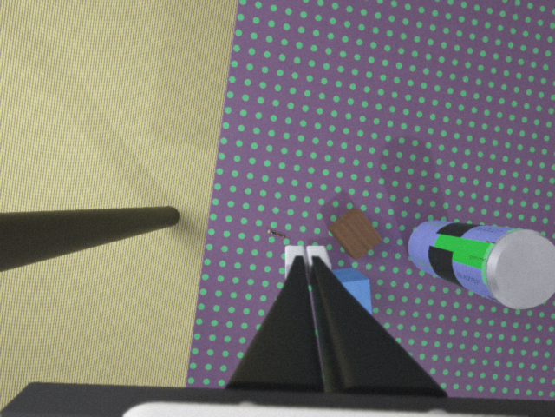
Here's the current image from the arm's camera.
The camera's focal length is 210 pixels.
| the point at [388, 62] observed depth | 285 mm. |
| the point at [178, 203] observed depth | 903 mm. |
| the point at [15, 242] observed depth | 301 mm. |
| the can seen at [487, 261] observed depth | 189 mm. |
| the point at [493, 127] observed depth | 300 mm. |
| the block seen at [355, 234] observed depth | 263 mm. |
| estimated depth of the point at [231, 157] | 273 mm. |
